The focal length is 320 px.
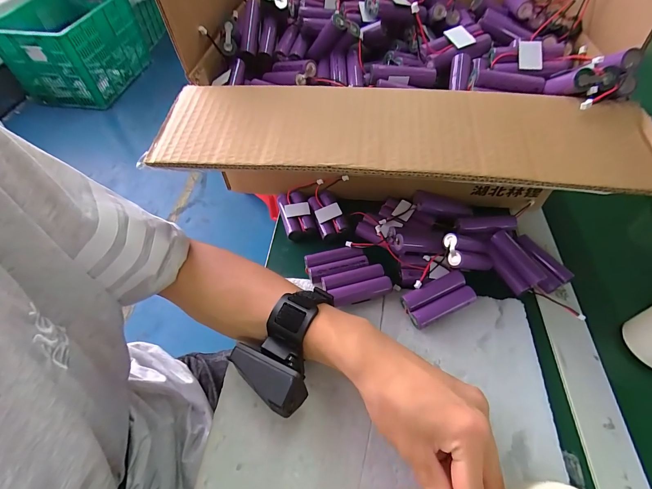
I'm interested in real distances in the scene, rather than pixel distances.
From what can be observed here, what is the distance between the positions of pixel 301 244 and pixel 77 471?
26.8 cm

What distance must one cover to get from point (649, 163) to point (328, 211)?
28.9cm

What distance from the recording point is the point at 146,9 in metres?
2.033

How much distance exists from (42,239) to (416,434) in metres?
0.276

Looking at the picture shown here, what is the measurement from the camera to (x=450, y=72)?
33.3 centimetres

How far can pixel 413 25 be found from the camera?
373mm

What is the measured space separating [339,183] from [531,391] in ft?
0.935

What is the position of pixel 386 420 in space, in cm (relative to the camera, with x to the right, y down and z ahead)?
(4.1, 12.1, 21.7)

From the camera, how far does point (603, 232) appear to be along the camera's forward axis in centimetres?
46.7

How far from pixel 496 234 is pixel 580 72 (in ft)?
0.524

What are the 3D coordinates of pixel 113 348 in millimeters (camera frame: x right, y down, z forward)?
(-198, 96, 295)

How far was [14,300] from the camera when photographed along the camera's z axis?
0.648ft

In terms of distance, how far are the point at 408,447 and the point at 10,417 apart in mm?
240

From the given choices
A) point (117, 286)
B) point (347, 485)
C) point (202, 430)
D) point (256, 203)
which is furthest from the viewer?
point (256, 203)

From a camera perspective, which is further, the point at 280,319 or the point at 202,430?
the point at 202,430

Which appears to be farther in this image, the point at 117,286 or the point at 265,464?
the point at 117,286

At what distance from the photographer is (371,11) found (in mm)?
365

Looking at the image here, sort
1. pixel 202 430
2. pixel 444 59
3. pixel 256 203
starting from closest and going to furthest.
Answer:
1. pixel 444 59
2. pixel 202 430
3. pixel 256 203

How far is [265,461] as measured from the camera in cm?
24.7

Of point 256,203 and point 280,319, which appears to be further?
point 256,203

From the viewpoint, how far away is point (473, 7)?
0.372 meters

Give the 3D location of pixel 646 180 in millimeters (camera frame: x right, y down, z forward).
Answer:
(227, -46, 225)

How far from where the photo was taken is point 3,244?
196 millimetres
